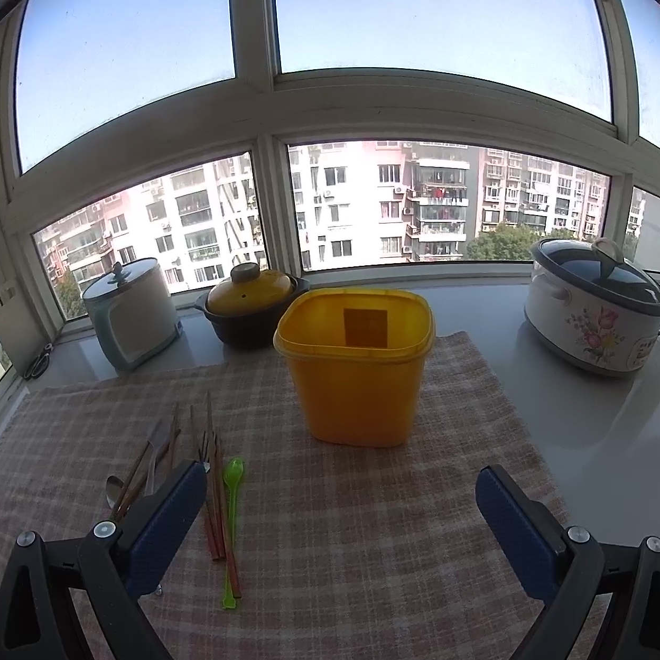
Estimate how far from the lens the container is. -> 27.9 cm
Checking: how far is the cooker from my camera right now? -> 33.9 cm
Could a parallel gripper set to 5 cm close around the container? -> No
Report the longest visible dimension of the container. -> 17.0 cm
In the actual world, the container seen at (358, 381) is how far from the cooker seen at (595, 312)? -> 35.2 cm
